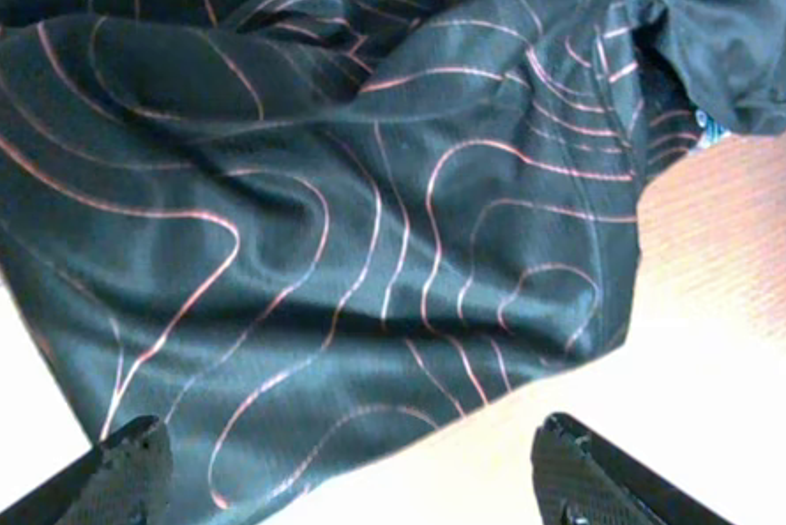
The fingertips would draw even with the cloth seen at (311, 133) after a forward move of 90mm.
The horizontal and vertical correction to target the cloth is 11mm left and 28mm up.
